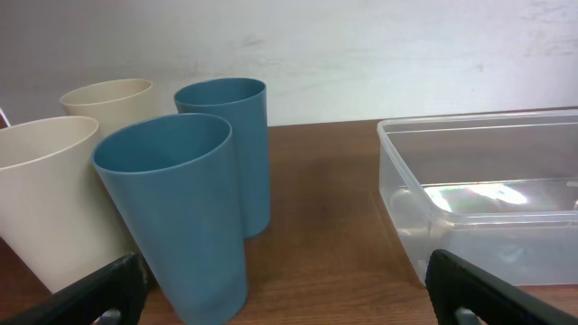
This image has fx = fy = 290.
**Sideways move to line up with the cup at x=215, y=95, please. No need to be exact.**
3 inches to the left.

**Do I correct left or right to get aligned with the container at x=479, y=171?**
Right.

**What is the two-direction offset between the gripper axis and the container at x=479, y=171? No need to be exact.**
10 inches to the right / 4 inches down.

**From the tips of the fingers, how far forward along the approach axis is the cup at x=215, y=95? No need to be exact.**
10 inches.

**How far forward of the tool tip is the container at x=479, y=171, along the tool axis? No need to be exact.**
11 inches.

